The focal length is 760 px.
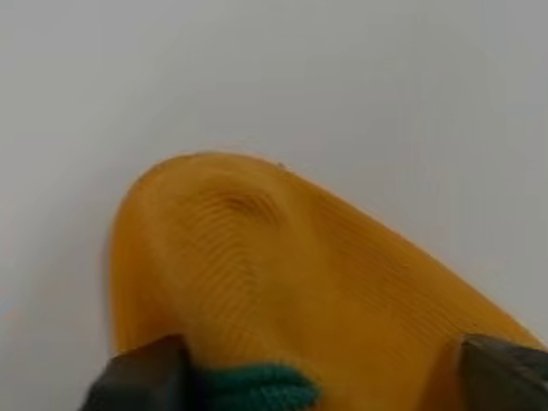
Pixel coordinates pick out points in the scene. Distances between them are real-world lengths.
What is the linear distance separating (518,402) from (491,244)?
0.165 ft

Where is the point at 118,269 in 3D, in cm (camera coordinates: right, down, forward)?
(-2.2, 0.9, 10.7)

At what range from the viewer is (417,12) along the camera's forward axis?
15.5cm

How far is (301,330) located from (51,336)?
35 millimetres

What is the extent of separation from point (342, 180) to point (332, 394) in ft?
0.159

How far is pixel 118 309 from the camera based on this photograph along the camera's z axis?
0.338ft

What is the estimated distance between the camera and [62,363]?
0.100 metres

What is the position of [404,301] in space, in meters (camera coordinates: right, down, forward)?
(0.018, 0.013, 0.103)

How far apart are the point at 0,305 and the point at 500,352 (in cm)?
6.7

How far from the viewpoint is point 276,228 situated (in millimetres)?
104

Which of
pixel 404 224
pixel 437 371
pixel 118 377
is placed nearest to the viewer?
pixel 118 377

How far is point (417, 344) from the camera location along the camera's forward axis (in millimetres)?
100

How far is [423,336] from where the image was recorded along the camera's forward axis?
101mm

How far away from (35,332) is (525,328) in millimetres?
71

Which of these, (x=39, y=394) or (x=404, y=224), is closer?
(x=39, y=394)

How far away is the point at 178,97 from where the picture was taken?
135 millimetres

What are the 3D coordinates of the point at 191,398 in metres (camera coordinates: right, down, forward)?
(-0.009, 0.022, 0.085)

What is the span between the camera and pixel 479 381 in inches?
3.44

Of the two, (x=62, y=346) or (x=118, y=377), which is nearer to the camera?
(x=118, y=377)

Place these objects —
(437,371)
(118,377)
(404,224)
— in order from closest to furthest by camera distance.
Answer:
(118,377) → (437,371) → (404,224)

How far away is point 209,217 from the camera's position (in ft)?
0.338
